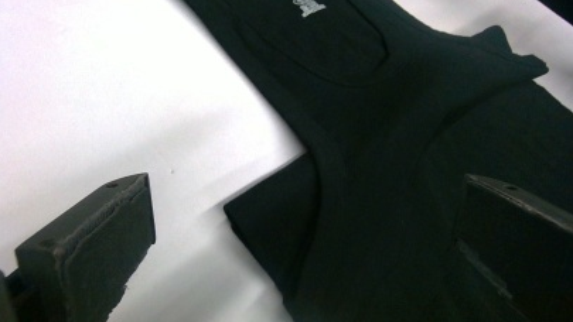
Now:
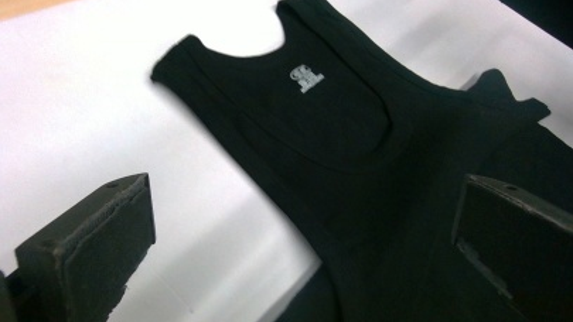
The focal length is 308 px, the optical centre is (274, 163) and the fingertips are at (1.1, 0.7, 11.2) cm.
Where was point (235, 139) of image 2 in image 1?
[232, 39]
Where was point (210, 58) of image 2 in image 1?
out of view
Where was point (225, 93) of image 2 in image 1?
[227, 1]
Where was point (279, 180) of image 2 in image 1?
[271, 78]
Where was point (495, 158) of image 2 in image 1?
[488, 100]
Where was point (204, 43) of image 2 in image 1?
out of view
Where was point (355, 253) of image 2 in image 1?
[341, 140]
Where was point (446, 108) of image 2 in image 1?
[443, 48]
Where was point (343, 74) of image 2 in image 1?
[344, 7]
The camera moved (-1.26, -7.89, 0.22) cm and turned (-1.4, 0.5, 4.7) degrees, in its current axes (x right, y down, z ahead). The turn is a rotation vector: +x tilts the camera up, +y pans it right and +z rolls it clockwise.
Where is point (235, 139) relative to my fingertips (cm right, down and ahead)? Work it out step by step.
In image 1: (232, 39)
Lens distortion: small
Without the rotation = (232, 39) rotated by (1.4, -0.5, -4.7) degrees = (218, 34)
Shift in y = 34 - 139 = -105 px
Pixels from centre = 34 - 163 = -129 px
Depth = (focal length * move down - pixels from centre * move ahead) / shift = (308 * (-7.89) - (-129) * 0.22) / (-105) = (-2430.12 - (-28.38)) / (-105) = -2401.74 / (-105) = 22.9 cm
Right of the camera = (x - centre x) * depth / focal length = (235 - 274) * 22.9 / 308 = -2.9 cm
Down from the camera = (y - centre y) * depth / focal length = (139 - 163) * 22.9 / 308 = -1.8 cm
Offset = (right, down, depth) - fingertips = (-2.9, -1.8, 22.9) - (1.1, 0.7, 11.2) = (-4.0, -2.5, 11.7) cm
Between the fingers? no
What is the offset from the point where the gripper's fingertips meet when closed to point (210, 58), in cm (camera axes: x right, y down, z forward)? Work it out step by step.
In image 1: out of view, so can't triangulate
Depth by eye ≈ 25.6 cm
Right of the camera = (x - centre x) * depth / focal length = (210 - 274) * 25.6 / 308 = -5.3 cm
Down from the camera = (y - centre y) * depth / focal length = (58 - 163) * 25.6 / 308 = -8.7 cm
Offset = (right, down, depth) - fingertips = (-5.3, -8.7, 25.6) - (1.1, 0.7, 11.2) = (-6.4, -9.4, 14.4) cm
Between the fingers? no
